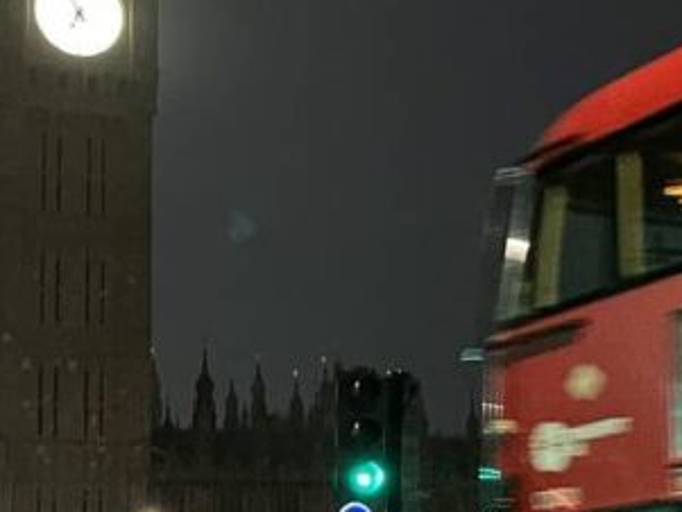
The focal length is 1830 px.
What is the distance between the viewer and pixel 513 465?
8124 mm

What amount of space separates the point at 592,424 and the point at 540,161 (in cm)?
143

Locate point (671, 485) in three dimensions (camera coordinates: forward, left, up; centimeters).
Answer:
(691, -126, -88)

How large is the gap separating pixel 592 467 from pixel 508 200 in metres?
1.59

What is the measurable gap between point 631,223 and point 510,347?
1017mm

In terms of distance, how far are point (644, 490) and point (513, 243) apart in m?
1.72

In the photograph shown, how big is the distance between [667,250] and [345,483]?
4.53 m

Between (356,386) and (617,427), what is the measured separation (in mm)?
4283

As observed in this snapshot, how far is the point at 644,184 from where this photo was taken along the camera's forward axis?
7.56 meters

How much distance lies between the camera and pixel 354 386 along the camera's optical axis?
1149cm

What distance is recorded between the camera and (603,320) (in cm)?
762

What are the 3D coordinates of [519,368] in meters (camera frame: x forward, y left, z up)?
(8.21, -0.80, -0.50)

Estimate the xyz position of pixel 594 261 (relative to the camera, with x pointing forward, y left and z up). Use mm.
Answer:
(7788, -1085, -22)

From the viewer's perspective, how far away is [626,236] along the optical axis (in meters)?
7.58

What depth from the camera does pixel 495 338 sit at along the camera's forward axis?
8.46 m

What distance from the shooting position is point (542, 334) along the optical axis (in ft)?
26.4

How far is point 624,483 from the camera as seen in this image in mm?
7228

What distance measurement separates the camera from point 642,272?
24.4 feet
